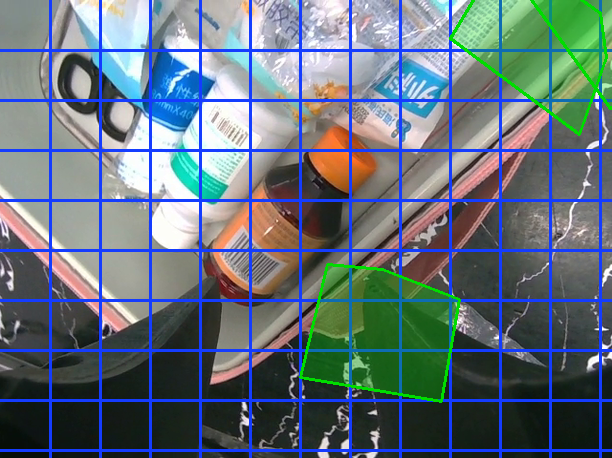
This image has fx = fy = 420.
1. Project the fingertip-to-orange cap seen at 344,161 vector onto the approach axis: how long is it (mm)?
I'd say 56 mm.
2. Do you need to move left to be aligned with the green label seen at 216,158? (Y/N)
Y.
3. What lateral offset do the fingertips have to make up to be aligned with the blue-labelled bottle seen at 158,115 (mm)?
I'd say 59 mm to the left.
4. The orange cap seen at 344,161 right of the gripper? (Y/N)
Y.
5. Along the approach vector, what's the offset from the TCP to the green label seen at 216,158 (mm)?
About 66 mm, forward only.
